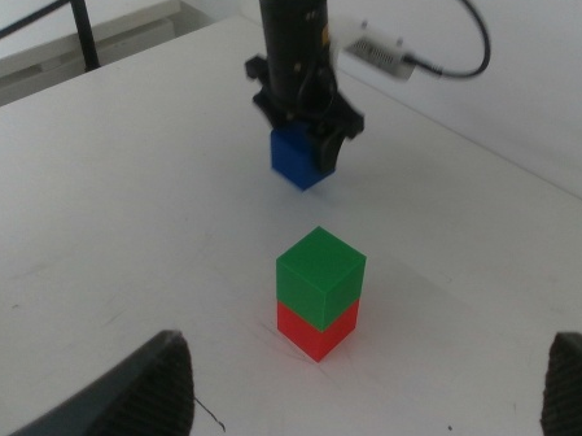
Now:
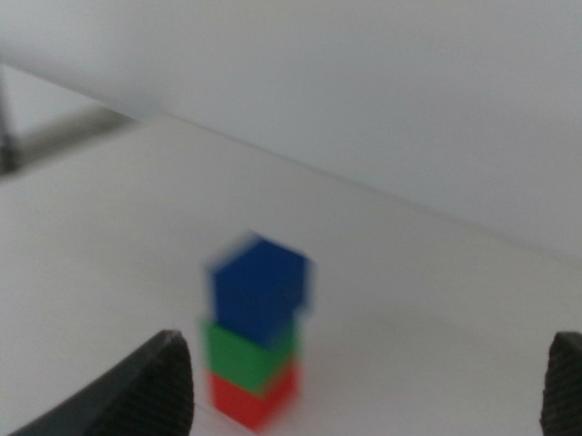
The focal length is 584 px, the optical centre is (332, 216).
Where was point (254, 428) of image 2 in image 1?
[317, 359]
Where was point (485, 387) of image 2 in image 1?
[533, 345]
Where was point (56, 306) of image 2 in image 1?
[135, 212]
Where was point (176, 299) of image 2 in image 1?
[246, 218]
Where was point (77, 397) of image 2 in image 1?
on the gripper
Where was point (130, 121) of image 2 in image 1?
[202, 15]
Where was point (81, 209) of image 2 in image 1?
[157, 113]
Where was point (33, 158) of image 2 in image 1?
[109, 49]
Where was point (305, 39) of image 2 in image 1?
out of view
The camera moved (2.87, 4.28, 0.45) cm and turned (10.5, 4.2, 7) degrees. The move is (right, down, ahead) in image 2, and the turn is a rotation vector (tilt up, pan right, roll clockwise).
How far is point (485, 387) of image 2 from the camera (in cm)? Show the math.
In image 1: (533, 345)
Lens distortion: small
Without the rotation = (533, 345) rotated by (-10.5, -4.2, -7) degrees = (517, 434)
Parallax in y = 434 - 387 = 47 px
Pixels from centre = 434 - 216 = 218 px
Depth = (focal length × move down - pixels from centre × move ahead) / parallax = (584 × 4.28 - 218 × 0.45) / 47 = (2499.52 - 98.1) / 47 = 2401.42 / 47 = 51.1 cm
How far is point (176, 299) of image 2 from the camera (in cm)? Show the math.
In image 1: (246, 218)
Lens distortion: small
Without the rotation = (246, 218) rotated by (-10.5, -4.2, -7) degrees = (207, 340)
Parallax in y = 340 - 299 = 41 px
Pixels from centre = 340 - 216 = 124 px
Depth = (focal length × move down - pixels from centre × move ahead) / parallax = (584 × 4.28 - 124 × 0.45) / 41 = (2499.52 - 55.8) / 41 = 2443.72 / 41 = 59.6 cm
